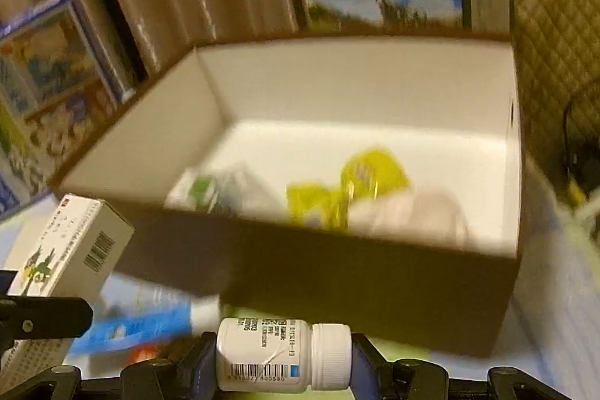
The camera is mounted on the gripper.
Edge to edge, how wide is the small white pill bottle (cm)? Answer in JSON.
Answer: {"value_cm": 2.1}
Measure the small white pill bottle for me, longest side. (Unit: cm) Answer in JSON.
Answer: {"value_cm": 3.8}
For this photo, is the small white pill bottle or the blue tube closer to the camera? Answer in JSON.
Answer: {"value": "small white pill bottle"}
